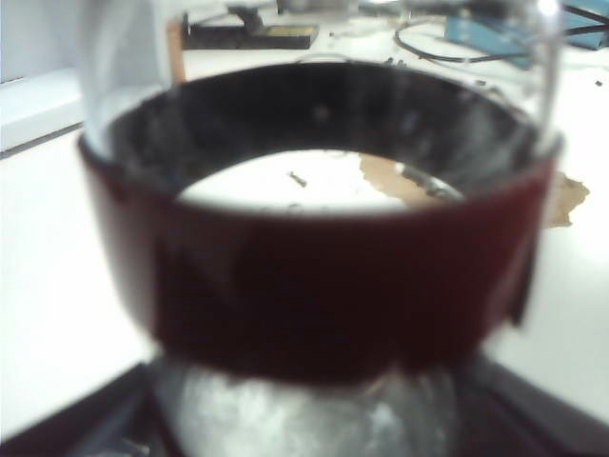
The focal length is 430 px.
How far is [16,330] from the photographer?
168mm

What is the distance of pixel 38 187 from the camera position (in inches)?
9.55

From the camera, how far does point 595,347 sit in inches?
5.92

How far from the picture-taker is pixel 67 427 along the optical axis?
6.4 cm

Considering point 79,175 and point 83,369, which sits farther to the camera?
point 79,175

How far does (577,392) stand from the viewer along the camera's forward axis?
5.40 inches

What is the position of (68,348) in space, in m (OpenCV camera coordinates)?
(-0.090, 0.044, 0.160)

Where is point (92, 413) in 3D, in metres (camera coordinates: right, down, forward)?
(-0.035, 0.029, 0.069)

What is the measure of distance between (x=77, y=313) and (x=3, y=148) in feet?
0.466

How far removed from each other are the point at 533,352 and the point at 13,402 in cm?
17.7

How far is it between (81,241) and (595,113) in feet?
1.032

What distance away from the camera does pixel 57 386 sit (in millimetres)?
148

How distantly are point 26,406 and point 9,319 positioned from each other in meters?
0.045

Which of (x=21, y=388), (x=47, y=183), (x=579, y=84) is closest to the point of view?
(x=21, y=388)

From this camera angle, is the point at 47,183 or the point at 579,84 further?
the point at 579,84

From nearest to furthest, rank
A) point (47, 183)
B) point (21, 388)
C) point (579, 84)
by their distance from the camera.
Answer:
point (21, 388)
point (47, 183)
point (579, 84)

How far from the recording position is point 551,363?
0.145 metres

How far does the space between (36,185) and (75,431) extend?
0.730 ft

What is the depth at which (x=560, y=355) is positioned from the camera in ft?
0.485

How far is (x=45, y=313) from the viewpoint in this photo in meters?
0.173

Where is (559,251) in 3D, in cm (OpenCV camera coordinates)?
(10.7, 1.0, 18.8)

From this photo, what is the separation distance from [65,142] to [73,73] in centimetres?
5.0

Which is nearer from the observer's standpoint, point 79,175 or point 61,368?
point 61,368
